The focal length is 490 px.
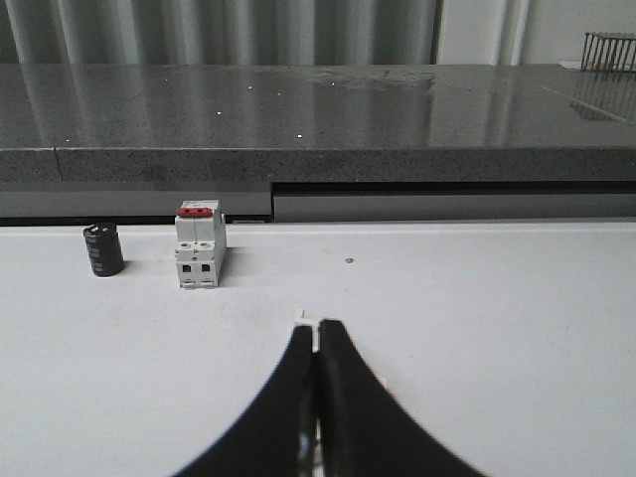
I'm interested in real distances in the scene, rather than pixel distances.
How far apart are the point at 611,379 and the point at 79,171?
529 mm

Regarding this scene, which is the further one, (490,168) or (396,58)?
(396,58)

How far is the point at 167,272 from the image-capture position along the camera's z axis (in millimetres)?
487

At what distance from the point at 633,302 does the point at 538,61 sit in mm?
862

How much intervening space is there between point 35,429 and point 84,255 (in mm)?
231

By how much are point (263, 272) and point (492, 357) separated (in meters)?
0.224

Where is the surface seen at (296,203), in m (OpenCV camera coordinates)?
(-0.022, -0.029, 0.586)

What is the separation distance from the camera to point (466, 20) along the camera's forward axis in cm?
110.8

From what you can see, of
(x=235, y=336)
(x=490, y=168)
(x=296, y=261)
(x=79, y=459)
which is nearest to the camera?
(x=79, y=459)

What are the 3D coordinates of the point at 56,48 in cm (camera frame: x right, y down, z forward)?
(-64.0, -44.2, 122.2)

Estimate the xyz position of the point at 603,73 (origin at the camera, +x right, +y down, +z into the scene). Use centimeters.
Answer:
(60.3, -32.1, 103.0)

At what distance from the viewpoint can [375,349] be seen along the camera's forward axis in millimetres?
390

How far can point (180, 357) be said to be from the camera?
0.379 metres

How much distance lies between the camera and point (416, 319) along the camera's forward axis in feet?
1.392

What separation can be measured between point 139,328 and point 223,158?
0.205 m

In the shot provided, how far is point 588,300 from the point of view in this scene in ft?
1.486

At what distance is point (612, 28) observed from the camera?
1130 mm

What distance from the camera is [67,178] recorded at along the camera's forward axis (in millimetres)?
535

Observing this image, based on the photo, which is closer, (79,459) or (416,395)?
(79,459)

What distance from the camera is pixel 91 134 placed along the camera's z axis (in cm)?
57.2

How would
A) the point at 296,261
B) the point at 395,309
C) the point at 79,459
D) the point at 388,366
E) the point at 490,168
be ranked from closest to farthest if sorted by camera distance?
the point at 79,459 < the point at 388,366 < the point at 395,309 < the point at 296,261 < the point at 490,168

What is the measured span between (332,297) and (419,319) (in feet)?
0.266

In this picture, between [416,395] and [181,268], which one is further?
[181,268]
